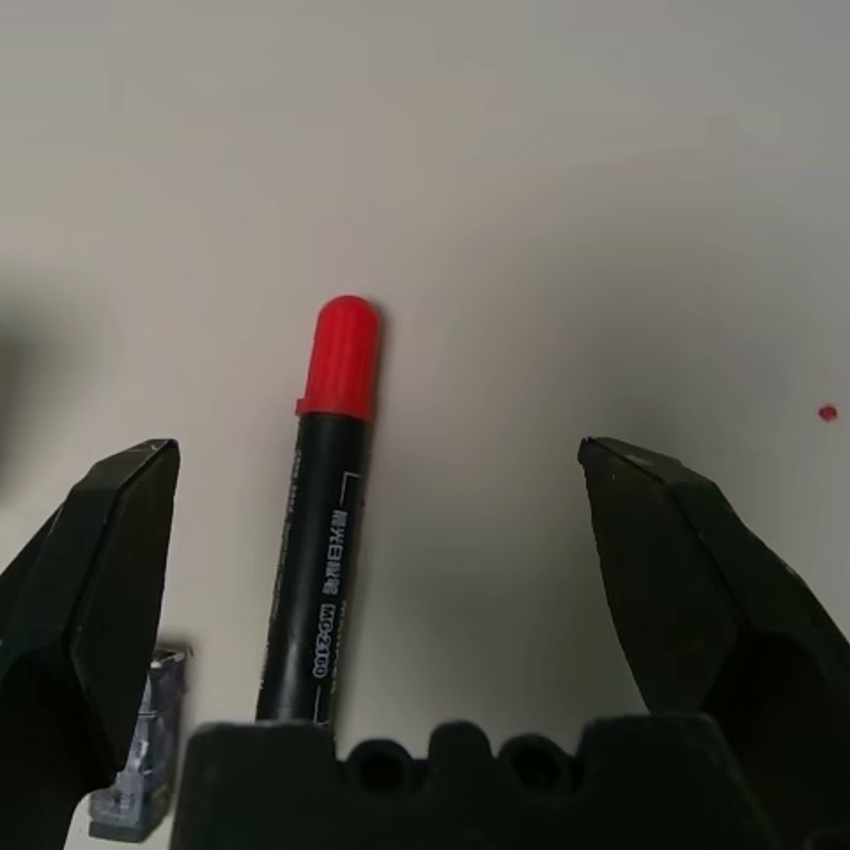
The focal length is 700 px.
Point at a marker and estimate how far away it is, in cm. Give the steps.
Location: (333, 411)
Edge pixels: (287, 505), (361, 515)
Apparent size = sqrt((361 - 287)^2 + (515 - 505)^2) = 75 px
Real size: about 1.9 cm
Distance from the camera = focal length * real size / apparent size = 700 * 1.9 / 75 = 17.7 cm
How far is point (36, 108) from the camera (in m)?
0.216
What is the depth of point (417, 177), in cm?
19.8
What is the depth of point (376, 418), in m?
0.194
